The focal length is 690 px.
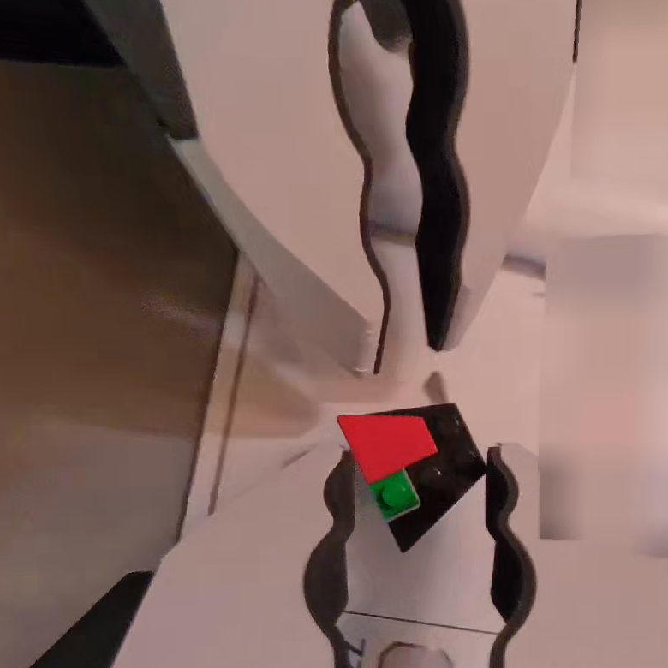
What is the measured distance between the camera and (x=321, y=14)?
0.109 meters

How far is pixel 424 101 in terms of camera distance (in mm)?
129

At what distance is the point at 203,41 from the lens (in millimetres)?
105

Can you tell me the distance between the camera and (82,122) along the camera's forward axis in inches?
7.29

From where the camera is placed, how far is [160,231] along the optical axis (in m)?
0.177
